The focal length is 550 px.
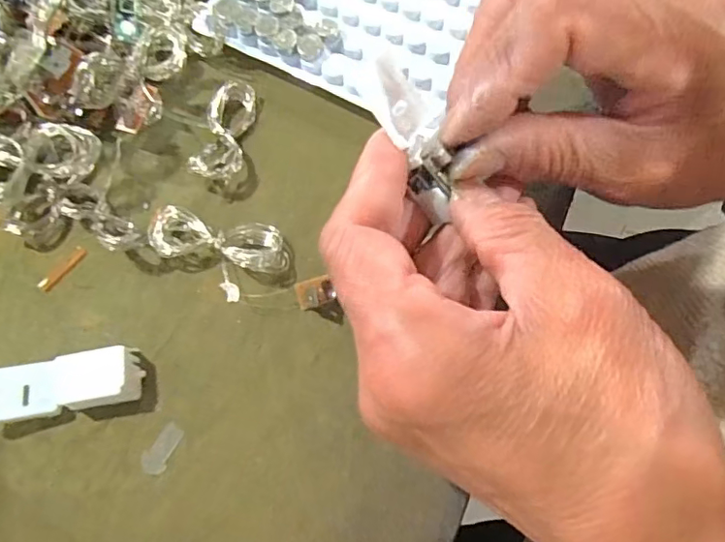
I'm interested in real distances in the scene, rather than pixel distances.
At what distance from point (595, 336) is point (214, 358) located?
131mm

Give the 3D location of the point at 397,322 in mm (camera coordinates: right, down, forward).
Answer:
(8, 12, 128)

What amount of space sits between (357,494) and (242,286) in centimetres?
8.6

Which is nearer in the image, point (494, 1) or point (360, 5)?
point (494, 1)

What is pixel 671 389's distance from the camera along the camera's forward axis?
124 millimetres

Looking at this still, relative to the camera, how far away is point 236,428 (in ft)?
0.63

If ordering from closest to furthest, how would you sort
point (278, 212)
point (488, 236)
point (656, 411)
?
point (656, 411) → point (488, 236) → point (278, 212)

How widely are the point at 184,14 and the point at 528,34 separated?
17.3 cm

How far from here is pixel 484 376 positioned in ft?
0.40

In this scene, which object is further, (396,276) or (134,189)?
(134,189)

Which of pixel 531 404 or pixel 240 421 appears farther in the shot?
pixel 240 421

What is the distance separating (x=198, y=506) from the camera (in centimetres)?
18.2

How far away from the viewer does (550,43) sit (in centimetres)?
13.8

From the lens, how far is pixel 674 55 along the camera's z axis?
0.14 metres

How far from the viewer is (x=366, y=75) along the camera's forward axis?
241 millimetres

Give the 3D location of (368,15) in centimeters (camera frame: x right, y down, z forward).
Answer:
(0.3, -11.7, 25.3)

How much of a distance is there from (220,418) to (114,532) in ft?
0.16

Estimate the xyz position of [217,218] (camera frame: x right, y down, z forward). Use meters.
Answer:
(-0.058, -0.021, 0.222)

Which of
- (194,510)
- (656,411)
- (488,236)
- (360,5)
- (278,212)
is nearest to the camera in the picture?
(656,411)

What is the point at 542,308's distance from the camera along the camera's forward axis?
135 mm

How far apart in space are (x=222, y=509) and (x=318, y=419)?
42 mm

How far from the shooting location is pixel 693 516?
116 mm

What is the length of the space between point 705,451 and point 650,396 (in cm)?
1.5
